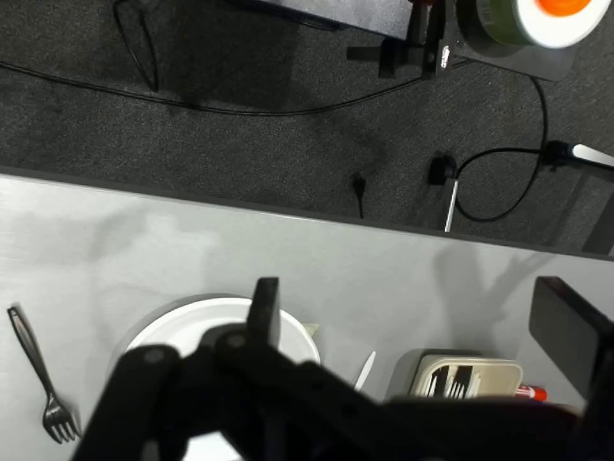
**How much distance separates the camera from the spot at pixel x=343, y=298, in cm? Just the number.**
55.4

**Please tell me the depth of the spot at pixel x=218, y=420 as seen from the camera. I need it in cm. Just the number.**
11.7

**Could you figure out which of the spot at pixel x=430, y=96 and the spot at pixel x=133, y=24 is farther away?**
spot at pixel x=430, y=96

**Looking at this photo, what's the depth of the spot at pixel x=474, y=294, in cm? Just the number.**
60.5

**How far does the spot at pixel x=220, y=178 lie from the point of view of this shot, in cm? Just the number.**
126.6

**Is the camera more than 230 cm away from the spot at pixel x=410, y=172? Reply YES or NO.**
NO

